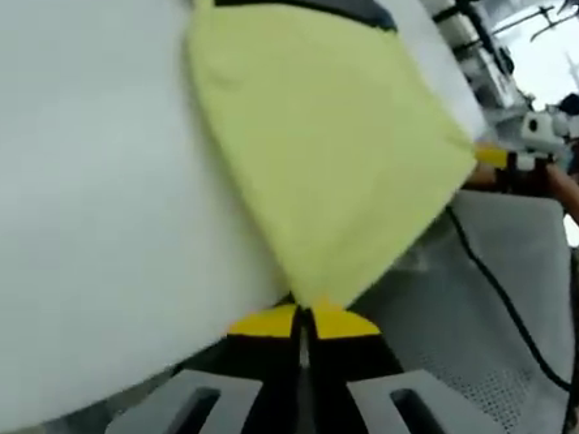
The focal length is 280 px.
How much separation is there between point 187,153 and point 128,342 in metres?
0.10

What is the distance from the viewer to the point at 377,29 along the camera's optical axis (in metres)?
0.30

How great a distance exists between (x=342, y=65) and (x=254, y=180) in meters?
0.15

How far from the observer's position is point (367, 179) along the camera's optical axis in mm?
196

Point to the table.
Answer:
(42, 184)

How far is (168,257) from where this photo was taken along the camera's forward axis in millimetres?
128

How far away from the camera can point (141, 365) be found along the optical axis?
0.356ft

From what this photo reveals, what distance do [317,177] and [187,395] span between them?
0.14 metres

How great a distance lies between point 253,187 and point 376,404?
12.0cm

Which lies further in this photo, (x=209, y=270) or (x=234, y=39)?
(x=234, y=39)

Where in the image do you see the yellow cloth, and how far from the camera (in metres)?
(322, 138), 0.182 metres

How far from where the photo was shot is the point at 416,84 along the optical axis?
31.5 cm

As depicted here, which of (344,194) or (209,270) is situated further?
(344,194)

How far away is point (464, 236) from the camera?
21.8cm

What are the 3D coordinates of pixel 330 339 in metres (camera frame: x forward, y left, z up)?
(0.088, -0.014, -0.042)

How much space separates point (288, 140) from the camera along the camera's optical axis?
0.17 meters

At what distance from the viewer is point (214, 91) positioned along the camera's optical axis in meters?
0.15

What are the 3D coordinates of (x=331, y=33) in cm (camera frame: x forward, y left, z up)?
(23.2, -4.2, 18.3)

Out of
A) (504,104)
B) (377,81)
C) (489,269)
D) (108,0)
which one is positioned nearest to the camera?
(108,0)
